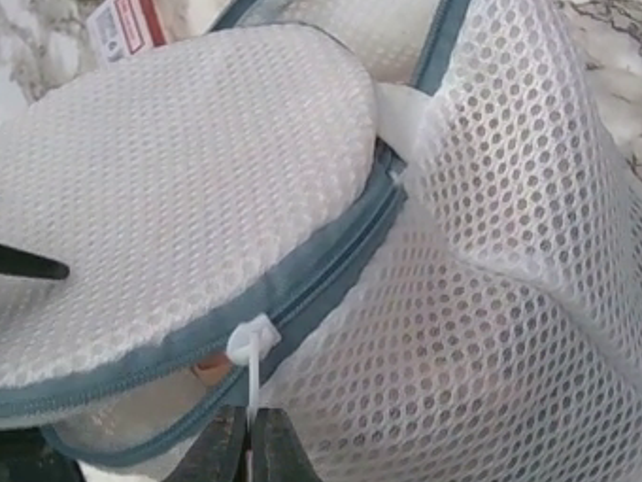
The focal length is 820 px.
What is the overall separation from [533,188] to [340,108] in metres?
0.05

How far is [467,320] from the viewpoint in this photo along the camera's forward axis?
0.584ft

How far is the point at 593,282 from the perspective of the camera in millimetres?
192

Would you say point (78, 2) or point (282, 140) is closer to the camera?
point (282, 140)

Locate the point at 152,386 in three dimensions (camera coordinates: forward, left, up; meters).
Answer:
(0.160, 0.034, -0.029)

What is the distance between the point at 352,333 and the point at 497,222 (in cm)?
4.4

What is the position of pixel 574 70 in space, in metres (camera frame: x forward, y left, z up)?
(0.201, -0.060, 0.040)

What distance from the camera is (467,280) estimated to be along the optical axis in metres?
0.18

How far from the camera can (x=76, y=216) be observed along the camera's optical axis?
0.651ft

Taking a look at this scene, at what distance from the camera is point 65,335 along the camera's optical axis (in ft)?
0.54

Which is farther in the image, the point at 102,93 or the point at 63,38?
the point at 63,38

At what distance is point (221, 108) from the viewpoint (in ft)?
0.70

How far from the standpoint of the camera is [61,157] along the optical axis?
8.77 inches

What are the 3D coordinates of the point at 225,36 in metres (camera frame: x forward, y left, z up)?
(0.244, 0.028, 0.059)

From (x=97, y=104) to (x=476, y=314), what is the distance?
0.420ft

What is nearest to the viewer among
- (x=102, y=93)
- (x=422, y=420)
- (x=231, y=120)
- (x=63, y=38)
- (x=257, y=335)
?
(x=257, y=335)

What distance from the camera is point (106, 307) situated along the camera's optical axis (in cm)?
16.6

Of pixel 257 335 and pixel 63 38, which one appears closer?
pixel 257 335

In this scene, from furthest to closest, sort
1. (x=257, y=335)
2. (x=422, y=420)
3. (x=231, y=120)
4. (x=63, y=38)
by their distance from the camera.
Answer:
(x=63, y=38), (x=231, y=120), (x=422, y=420), (x=257, y=335)

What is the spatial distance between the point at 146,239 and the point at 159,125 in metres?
0.05

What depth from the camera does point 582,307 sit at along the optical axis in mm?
189

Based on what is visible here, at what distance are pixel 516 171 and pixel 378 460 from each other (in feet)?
0.24
